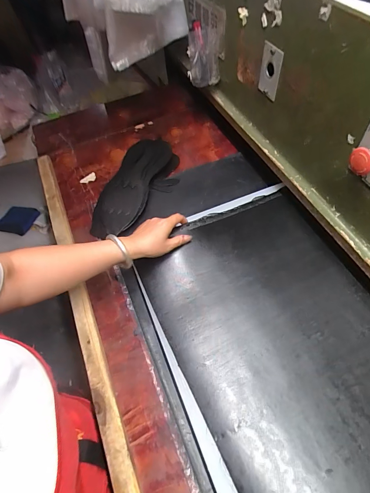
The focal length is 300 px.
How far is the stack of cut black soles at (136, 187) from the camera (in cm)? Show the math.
Opposite edges: (90, 233), (175, 154)
True size ≈ 28.8 cm
Apparent size = √((175 − 90)² + (233 − 154)²) = 116 px
Distance = focal length × true size ÷ apparent size = 300 × 28.8 ÷ 116 = 74.5 cm
